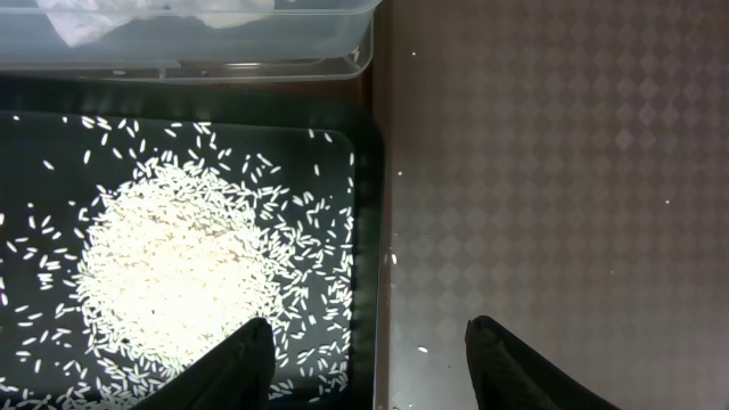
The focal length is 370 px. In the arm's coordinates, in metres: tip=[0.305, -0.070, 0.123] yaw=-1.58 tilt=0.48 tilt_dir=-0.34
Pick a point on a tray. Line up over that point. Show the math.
Tray: at (277, 117)
Going straight down, the gripper lands at: (329, 259)
Gap right in the picture: about -0.031 m
Gap up in the picture: about 0.083 m
Picture right, in the arm's axes = (cos(yaw), sin(yaw)) = (cos(-1.58), sin(-1.58)) = (-0.009, -1.000)
Picture up, in the arm's axes = (-sin(yaw), cos(yaw)) = (1.000, -0.009)
Move = gap right * picture right + gap up * picture up = -0.031 * (-0.009, -1.000) + 0.083 * (1.000, -0.009) = (0.083, 0.030) m
Target = tip + move = (0.305, -0.070) + (0.083, 0.030) = (0.388, -0.040) m
Length of the move = sqrt(0.083^2 + 0.030^2) = 0.088 m
Lined up already (within 0.02 m)? 0.088 >= 0.02, so no
